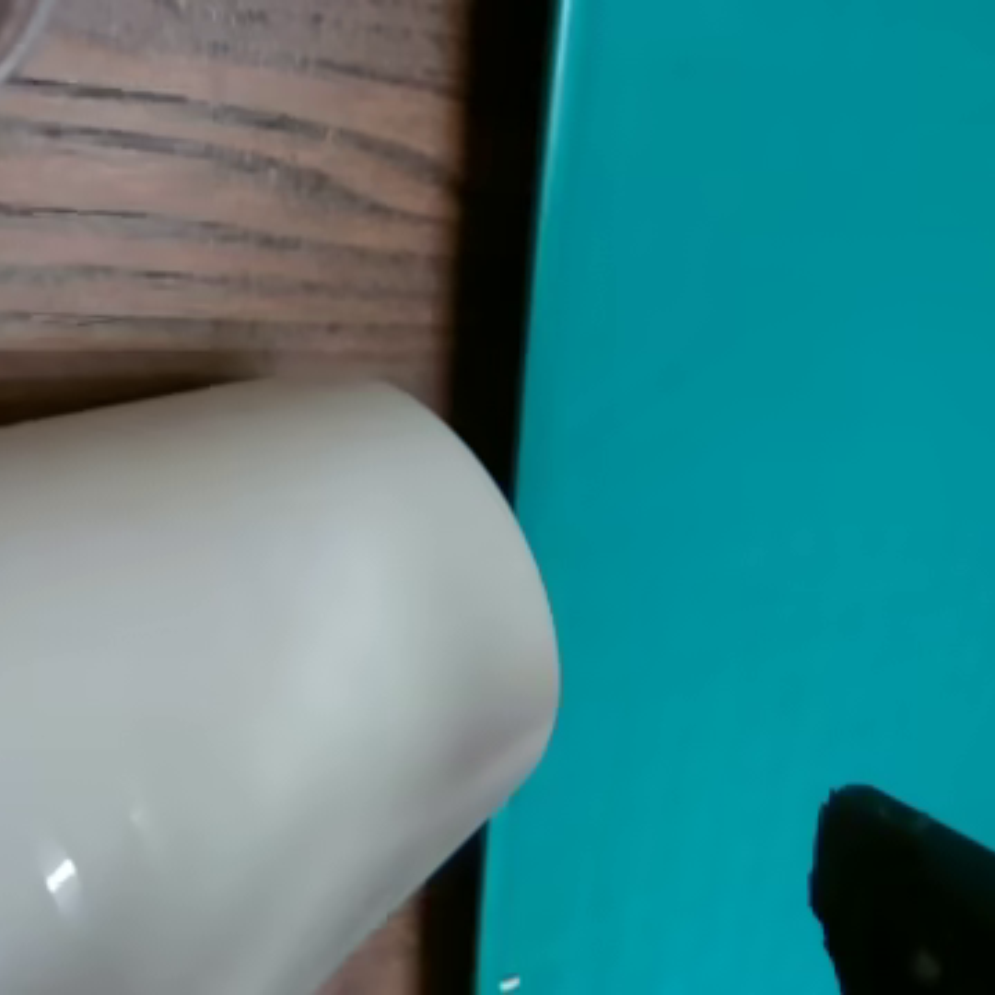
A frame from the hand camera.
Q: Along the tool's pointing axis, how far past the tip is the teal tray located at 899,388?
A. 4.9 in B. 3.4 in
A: A
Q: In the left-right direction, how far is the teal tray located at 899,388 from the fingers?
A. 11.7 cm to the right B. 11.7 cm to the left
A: A
